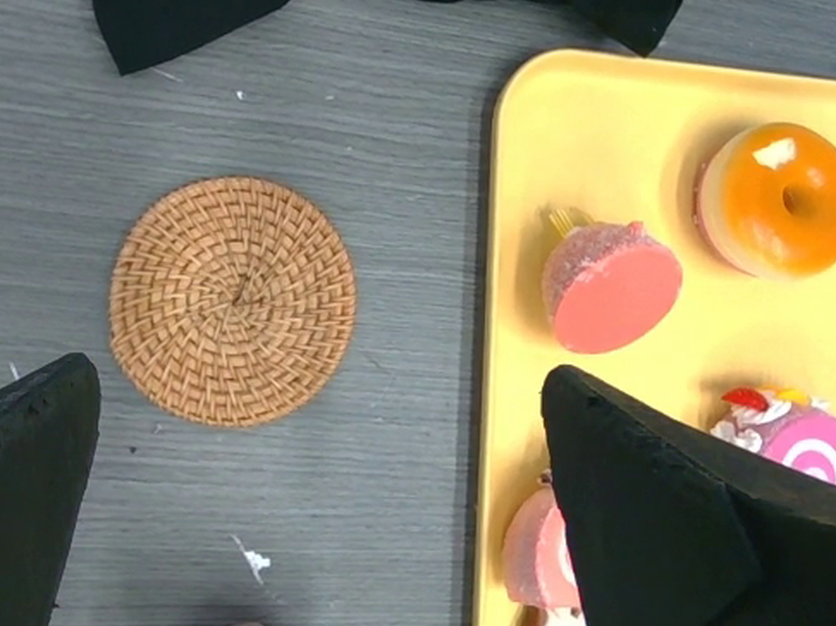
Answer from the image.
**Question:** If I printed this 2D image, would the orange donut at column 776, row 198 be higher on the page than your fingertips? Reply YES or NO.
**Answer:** YES.

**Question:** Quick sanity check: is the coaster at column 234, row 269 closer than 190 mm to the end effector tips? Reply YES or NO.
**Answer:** YES

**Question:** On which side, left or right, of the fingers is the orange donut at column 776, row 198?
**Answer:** Confirmed: right.

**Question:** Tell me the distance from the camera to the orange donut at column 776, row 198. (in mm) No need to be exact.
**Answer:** That's 312 mm.

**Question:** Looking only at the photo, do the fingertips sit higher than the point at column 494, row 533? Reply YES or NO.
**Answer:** YES.

